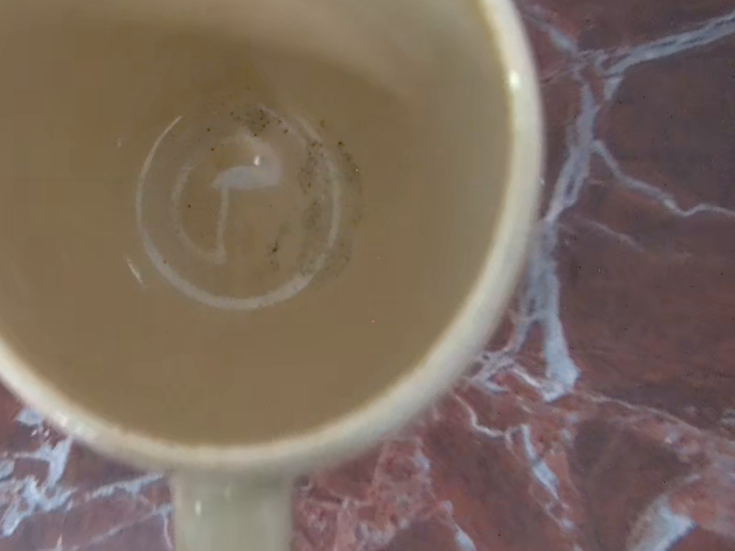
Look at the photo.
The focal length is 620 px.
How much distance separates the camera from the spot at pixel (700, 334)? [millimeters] 185 millimeters
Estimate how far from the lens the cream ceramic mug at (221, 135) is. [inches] 6.3 inches
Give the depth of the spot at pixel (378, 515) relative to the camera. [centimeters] 17.1 centimeters
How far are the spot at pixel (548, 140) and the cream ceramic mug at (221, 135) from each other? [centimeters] 8.6 centimeters
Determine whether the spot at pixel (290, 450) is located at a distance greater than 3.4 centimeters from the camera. yep
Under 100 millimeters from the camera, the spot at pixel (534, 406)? nope
